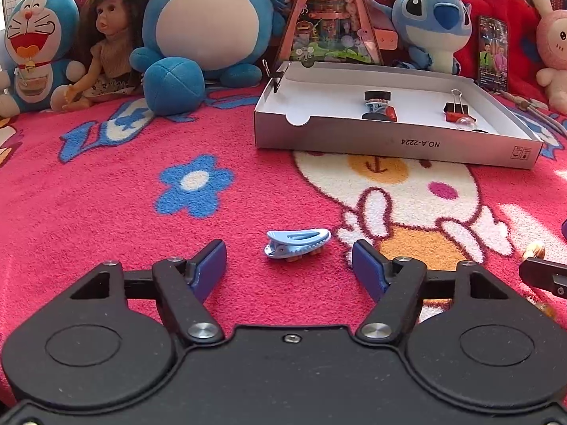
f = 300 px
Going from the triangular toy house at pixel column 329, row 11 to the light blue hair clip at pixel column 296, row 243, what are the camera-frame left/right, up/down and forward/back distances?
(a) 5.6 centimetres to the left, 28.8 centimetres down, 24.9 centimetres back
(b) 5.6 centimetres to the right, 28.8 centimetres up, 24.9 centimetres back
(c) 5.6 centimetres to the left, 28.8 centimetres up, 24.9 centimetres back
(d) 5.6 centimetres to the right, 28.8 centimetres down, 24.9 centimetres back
a

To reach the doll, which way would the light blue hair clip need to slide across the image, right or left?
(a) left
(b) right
a

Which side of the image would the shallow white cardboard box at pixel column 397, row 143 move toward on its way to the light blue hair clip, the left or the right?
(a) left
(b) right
a

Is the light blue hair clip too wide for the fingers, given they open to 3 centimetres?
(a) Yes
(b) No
b

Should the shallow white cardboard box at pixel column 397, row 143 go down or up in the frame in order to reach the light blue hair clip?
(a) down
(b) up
a

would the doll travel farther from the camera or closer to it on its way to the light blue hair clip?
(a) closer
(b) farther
a

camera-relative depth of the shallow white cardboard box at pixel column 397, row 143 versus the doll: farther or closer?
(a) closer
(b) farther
a

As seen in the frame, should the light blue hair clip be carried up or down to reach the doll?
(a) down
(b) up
b

